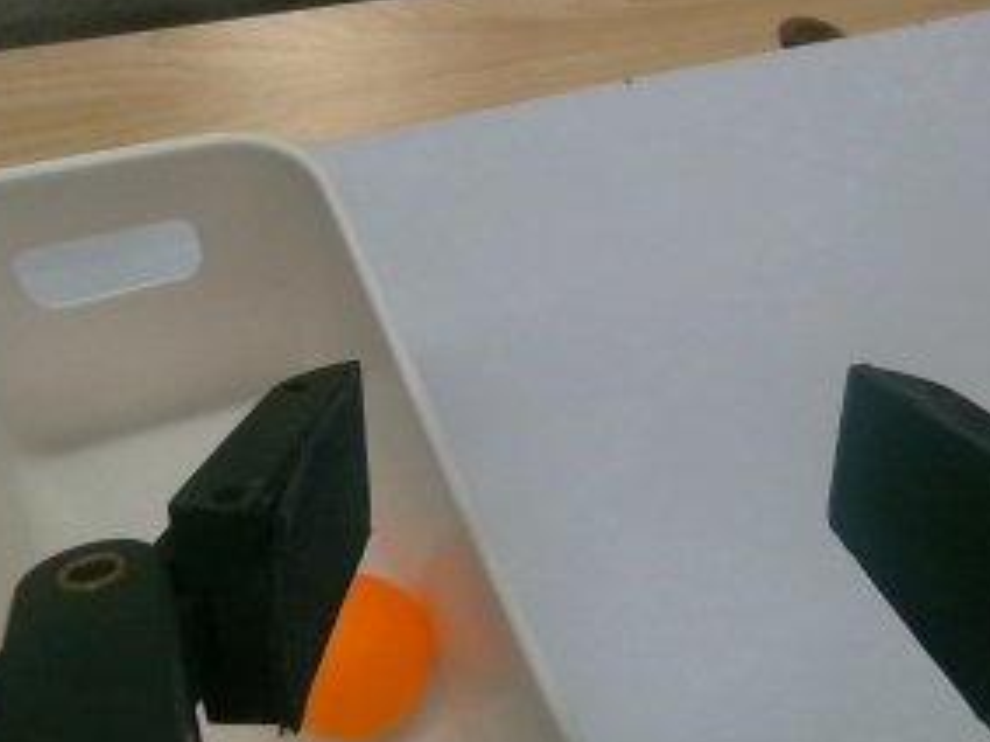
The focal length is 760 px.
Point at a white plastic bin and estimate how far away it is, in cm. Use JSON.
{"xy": [22, 414], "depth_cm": 20.7}
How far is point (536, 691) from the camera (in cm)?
13.3
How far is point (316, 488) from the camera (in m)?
0.08
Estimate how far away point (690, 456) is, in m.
0.27
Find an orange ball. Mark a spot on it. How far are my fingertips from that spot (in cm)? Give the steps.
Where the fingertips would meet: pixel (592, 419), depth ~ 11.2 cm
Orange ball: pixel (379, 656), depth ~ 19.8 cm
Ahead = object depth - fingertip depth = 19.8 - 11.2 = 8.6 cm
Right of the fingertips ~ -4.8 cm
Down from the fingertips ~ 6.3 cm
Total distance = sqrt(ahead**2 + right**2 + down**2) = sqrt(8.6**2 + (-4.8)**2 + 6.3**2) = 11.7 cm
